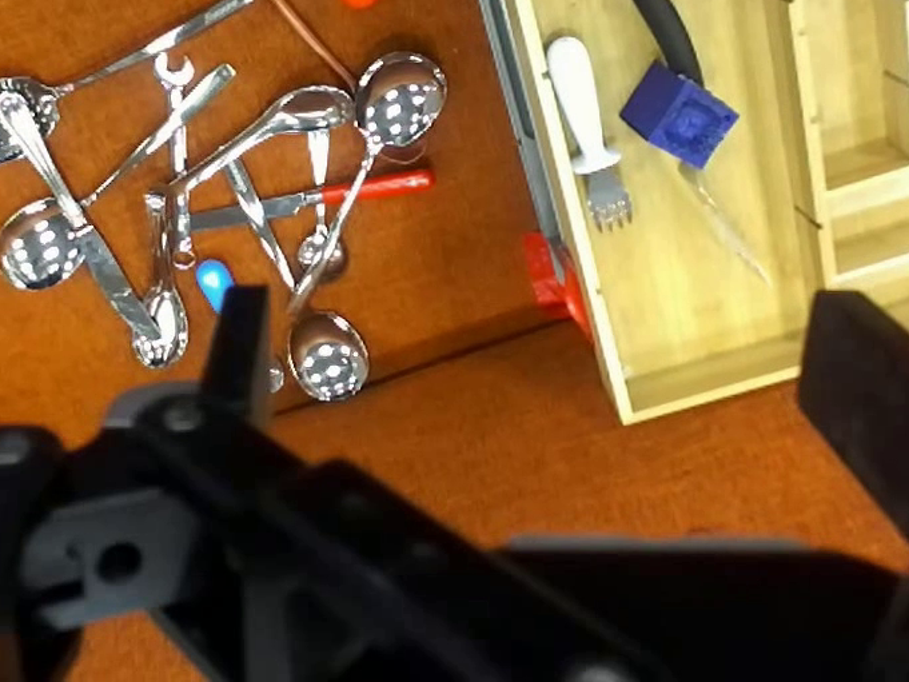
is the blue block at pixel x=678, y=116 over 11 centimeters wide no
